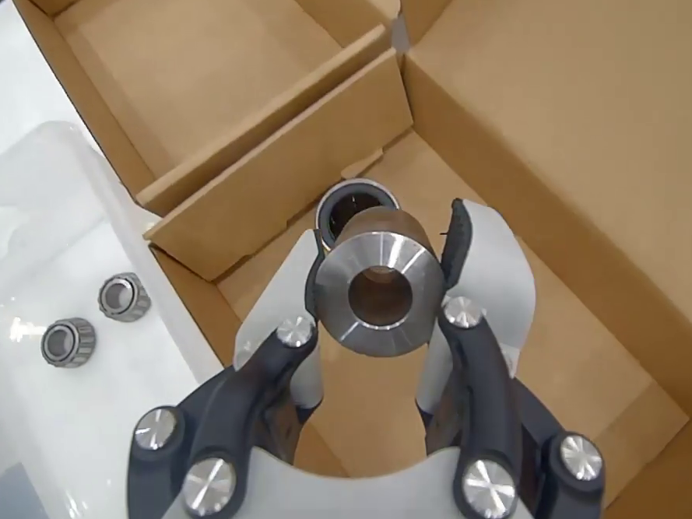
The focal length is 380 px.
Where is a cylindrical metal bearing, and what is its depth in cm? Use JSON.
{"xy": [68, 342], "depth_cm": 28.3}
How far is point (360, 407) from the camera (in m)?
0.256
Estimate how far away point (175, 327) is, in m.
0.188
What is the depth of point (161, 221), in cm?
23.0
